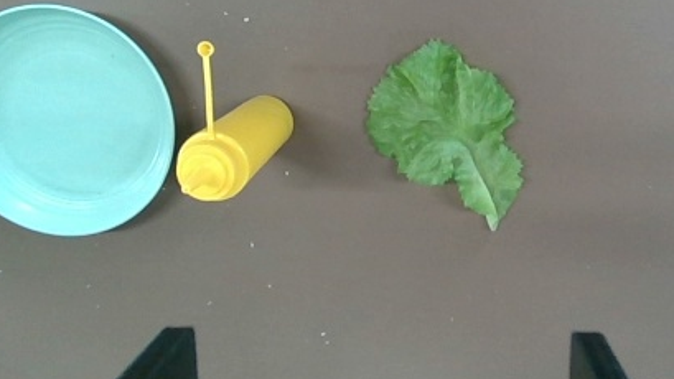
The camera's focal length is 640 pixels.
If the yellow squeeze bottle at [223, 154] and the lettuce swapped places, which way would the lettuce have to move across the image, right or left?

left

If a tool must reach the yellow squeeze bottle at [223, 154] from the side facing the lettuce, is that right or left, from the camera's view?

right

